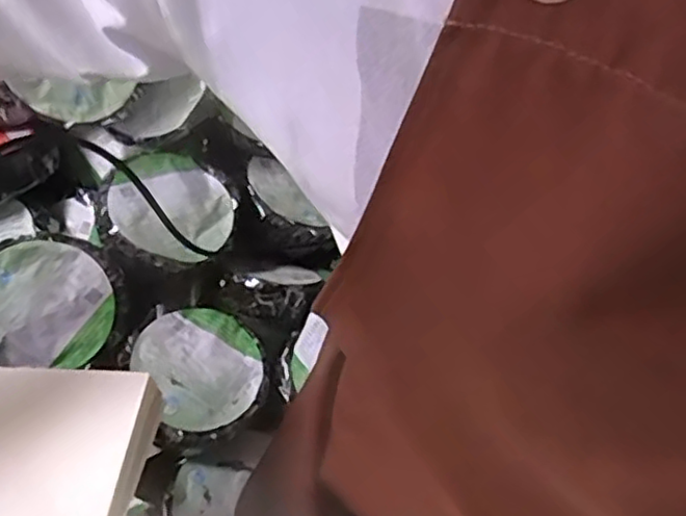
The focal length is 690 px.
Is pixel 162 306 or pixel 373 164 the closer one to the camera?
pixel 373 164

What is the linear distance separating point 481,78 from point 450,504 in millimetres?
206

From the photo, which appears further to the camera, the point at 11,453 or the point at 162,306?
the point at 162,306

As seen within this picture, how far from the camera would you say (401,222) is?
22.9 centimetres

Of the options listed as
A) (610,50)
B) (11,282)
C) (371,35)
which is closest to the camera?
(610,50)

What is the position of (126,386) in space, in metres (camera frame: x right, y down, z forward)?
(-0.140, 0.083, 0.449)

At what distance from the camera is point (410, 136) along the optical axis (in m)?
0.21

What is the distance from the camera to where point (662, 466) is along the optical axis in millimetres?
217

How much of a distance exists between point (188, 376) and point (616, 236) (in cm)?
70.5

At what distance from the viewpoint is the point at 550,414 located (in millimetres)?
230

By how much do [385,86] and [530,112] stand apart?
0.05 metres

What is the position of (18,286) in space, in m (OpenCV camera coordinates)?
(-0.367, 0.032, 0.783)

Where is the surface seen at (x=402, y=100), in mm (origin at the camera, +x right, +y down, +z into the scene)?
(18, -47, 207)

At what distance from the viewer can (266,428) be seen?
32.32 inches

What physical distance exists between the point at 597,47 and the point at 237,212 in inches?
30.22

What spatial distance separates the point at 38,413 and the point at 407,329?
0.994 ft

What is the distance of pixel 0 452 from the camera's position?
0.43 meters

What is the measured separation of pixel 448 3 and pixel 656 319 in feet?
0.33

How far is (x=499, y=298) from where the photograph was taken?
209 mm

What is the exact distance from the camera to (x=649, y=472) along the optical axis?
222mm

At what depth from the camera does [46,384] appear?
0.46 metres

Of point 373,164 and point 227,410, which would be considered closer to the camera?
point 373,164

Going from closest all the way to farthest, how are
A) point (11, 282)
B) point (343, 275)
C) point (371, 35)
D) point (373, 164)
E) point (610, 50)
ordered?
1. point (610, 50)
2. point (371, 35)
3. point (373, 164)
4. point (343, 275)
5. point (11, 282)
